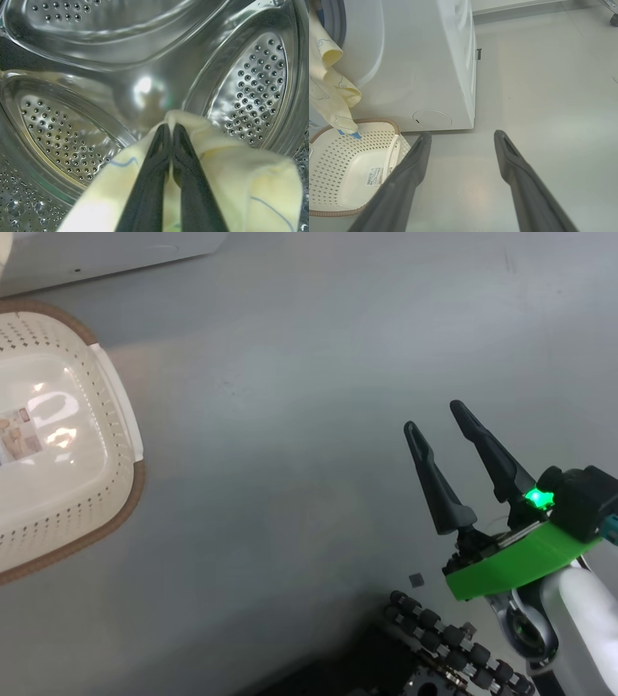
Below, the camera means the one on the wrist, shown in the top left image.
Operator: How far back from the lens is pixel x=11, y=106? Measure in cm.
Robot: 31 centimeters
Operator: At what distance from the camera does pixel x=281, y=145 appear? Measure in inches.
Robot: 11 inches
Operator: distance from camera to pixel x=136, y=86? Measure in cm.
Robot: 30 centimeters
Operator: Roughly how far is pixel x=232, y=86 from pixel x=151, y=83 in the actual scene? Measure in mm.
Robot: 123 millimeters
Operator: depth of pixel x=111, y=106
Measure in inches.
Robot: 12 inches
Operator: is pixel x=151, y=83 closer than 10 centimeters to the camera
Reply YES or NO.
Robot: NO
